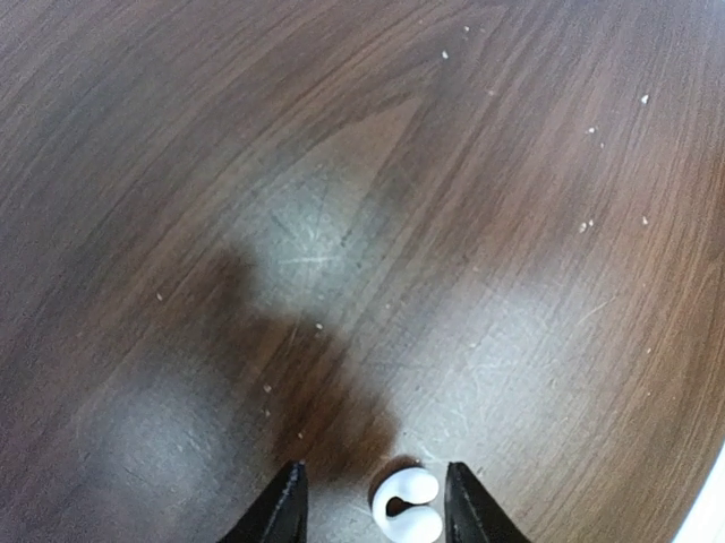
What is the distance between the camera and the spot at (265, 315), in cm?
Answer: Approx. 11.5cm
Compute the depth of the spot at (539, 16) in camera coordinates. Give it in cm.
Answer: Approx. 14.8cm
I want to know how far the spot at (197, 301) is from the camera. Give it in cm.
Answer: Approx. 11.1cm
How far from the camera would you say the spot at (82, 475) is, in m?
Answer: Approx. 0.097m
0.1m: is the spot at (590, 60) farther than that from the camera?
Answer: Yep
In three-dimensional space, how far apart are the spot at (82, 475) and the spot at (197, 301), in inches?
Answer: Approx. 3.2in
